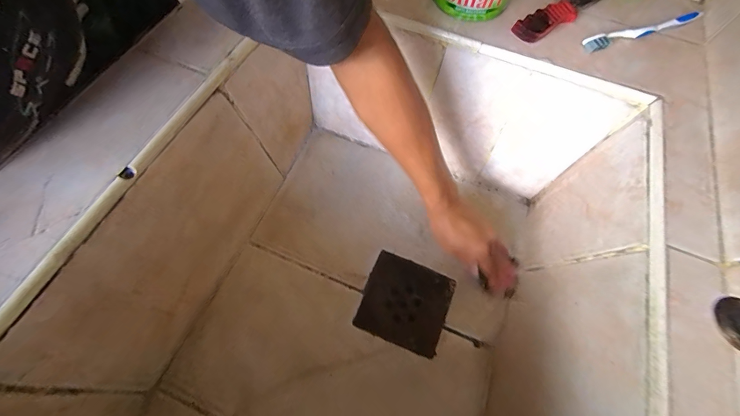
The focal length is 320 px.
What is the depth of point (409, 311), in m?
0.41
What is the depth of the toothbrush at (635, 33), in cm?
39.3
